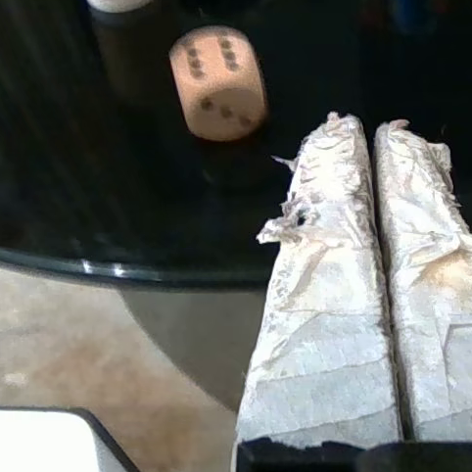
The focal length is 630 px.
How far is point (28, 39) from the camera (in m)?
0.486
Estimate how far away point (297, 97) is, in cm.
42.8
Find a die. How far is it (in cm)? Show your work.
Location: (213, 58)
Opposite edges: (205, 26), (233, 139)
Size in the image = √((233 - 205)² + (139 - 26)²) = 116 px
Physical size ≈ 7.3 cm
Distance from the camera = focal length · physical size / size in the image = 630 · 7.3 / 116 = 39.6 cm
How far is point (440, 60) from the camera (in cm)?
44.1
